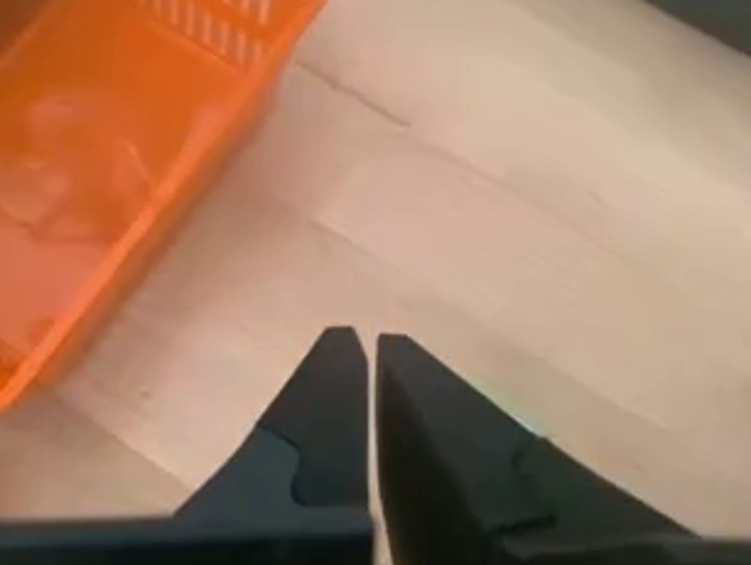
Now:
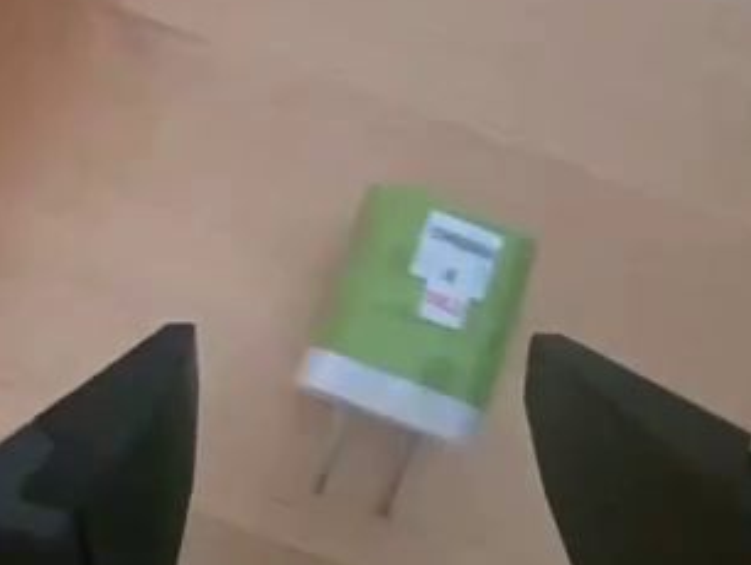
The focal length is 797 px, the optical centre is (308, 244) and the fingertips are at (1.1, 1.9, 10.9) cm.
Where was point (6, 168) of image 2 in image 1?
[222, 307]
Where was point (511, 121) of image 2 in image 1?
[563, 352]
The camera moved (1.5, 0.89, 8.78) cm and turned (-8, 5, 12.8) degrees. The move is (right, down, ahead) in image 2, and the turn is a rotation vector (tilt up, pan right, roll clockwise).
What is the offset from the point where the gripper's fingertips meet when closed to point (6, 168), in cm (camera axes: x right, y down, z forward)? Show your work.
Same point in image 1: (222, 307)
Lens distortion: small
Corrected for the turn = (222, 307) rotated by (8, -5, -12.8) degrees = (156, 222)
Shift in x = 156 − 6 = 150 px
Pixels from centre = 156 − 308 = -152 px
Depth = (focal length × move right − pixels from centre × move ahead) ÷ shift = (797 × 1.5 − (-152) × 8.78) ÷ 150 = (1195.5 − (-1334.56)) ÷ 150 = 2530.06 ÷ 150 = 16.9 cm
Right of the camera = (x − centre x) × depth ÷ focal length = (6 − 308) × 16.9 ÷ 797 = -6.4 cm
Down from the camera = (y − centre y) × depth ÷ focal length = (168 − 244) × 16.9 ÷ 797 = -1.6 cm
Offset = (right, down, depth) − fingertips = (-6.4, -1.6, 16.9) − (1.1, 1.9, 10.9) = (-7.5, -3.5, 6.0) cm
Would the fingertips close on that exact spot? no
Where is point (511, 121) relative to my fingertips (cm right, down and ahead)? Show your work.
Same point in image 1: (563, 352)
Lens distortion: small
Corrected for the turn = (563, 352) rotated by (8, -5, -12.8) degrees = (492, 190)
Shift in y = 190 − 121 = 69 px
Pixels from centre = 190 − 244 = -54 px
Depth = (focal length × move down − pixels from centre × move ahead) ÷ shift = (797 × 0.89 − (-54) × 8.78) ÷ 69 = (709.33 − (-474.12)) ÷ 69 = 1183.45 ÷ 69 = 17.2 cm
Right of the camera = (x − centre x) × depth ÷ focal length = (511 − 308) × 17.2 ÷ 797 = 4.4 cm
Down from the camera = (y − centre y) × depth ÷ focal length = (121 − 244) × 17.2 ÷ 797 = -2.7 cm
Offset = (right, down, depth) − fingertips = (4.4, -2.7, 17.2) − (1.1, 1.9, 10.9) = (3.3, -4.6, 6.3) cm
Would the fingertips close on that exact spot? no
